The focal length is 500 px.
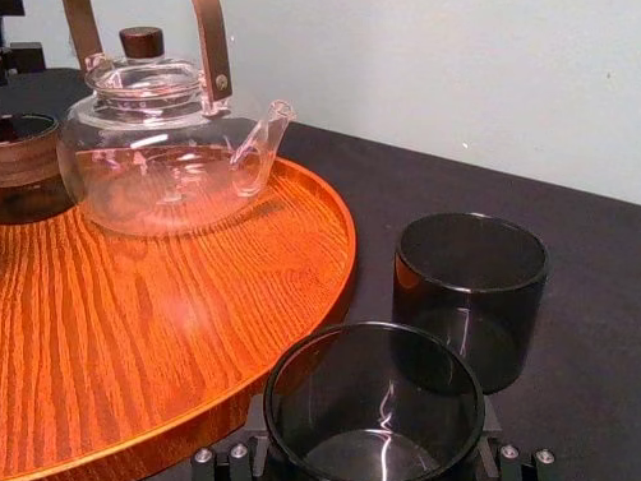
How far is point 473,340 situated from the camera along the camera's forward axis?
20.1 centimetres

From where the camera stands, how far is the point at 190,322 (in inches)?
10.56

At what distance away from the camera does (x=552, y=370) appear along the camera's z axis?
22.8 centimetres

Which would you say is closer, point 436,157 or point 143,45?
point 143,45

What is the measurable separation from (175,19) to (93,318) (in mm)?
471

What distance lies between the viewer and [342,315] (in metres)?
0.271

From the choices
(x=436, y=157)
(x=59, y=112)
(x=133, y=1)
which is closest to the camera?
(x=436, y=157)

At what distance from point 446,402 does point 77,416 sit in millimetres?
156

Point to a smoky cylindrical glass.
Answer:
(372, 393)

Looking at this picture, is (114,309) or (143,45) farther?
(143,45)

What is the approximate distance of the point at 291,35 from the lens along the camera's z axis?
0.523 metres

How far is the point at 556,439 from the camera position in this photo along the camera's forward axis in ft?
0.640

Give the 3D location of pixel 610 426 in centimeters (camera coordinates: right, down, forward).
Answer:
(12.2, 7.8, 19.9)

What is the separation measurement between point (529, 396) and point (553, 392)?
12 millimetres

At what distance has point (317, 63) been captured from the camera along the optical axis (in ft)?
1.691

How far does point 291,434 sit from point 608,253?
0.244 metres

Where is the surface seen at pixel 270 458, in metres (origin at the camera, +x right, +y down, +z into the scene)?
(-0.016, 0.068, 0.154)

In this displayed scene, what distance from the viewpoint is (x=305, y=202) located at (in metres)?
0.380
